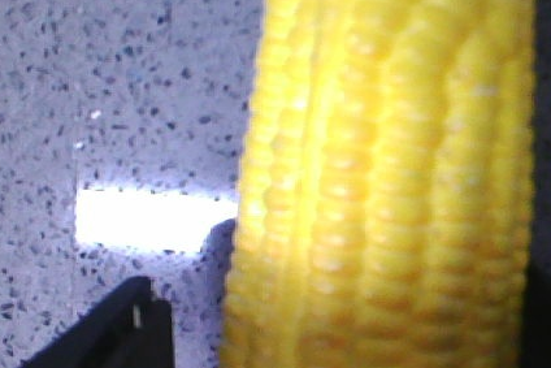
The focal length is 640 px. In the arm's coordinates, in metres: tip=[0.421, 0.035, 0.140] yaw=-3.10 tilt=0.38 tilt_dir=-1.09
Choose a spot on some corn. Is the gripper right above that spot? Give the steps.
Corn: at (368, 353)
Where the gripper would land: (335, 319)
Offset right in the picture ≈ 0.008 m
Offset up in the picture ≈ 0.003 m
Picture right, in the arm's axes = (cos(yaw), sin(yaw)) = (cos(-3.10), sin(-3.10)) = (-0.999, -0.042)
Picture up, in the arm's axes = (-sin(yaw), cos(yaw)) = (0.042, -0.999)
Move = offset right × picture right + offset up × picture up = 0.008 × (-0.999, -0.042) + 0.003 × (0.042, -0.999) = (-0.008, -0.003) m
Goal = tip + move = (0.421, 0.035) + (-0.008, -0.003) = (0.413, 0.032) m
Length of the move = √((-0.008)² + (-0.003)²) = 0.009 m
Lined up (within 0.02 m)? 0.009 < 0.02, so yes
